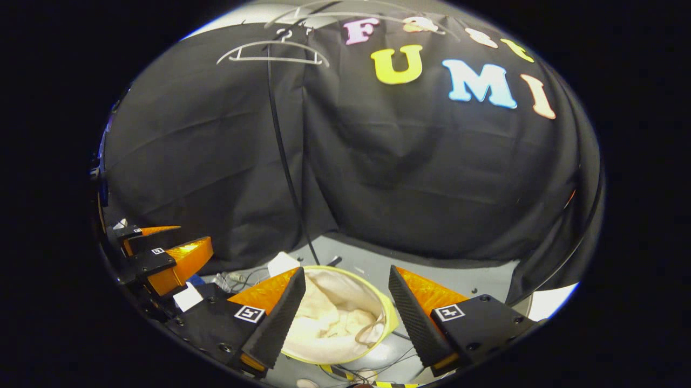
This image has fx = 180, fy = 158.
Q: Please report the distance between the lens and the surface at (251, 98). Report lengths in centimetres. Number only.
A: 69.9
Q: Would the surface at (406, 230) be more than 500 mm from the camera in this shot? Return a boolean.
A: true
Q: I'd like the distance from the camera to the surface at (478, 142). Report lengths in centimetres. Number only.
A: 56.0
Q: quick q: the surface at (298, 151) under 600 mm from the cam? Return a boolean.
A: false
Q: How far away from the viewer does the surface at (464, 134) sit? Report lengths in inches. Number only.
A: 23.1
